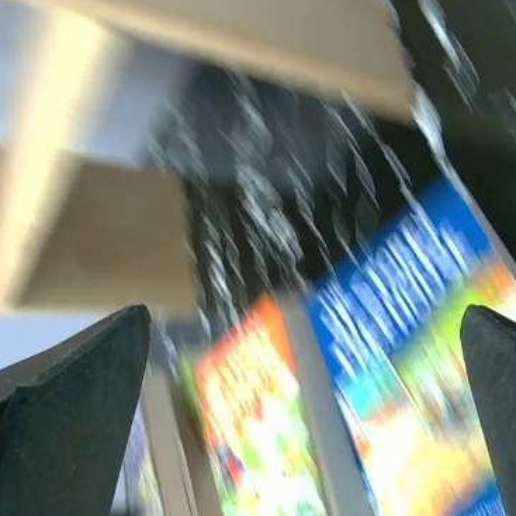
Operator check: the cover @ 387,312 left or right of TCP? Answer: right
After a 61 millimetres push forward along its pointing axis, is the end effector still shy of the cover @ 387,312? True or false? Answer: true
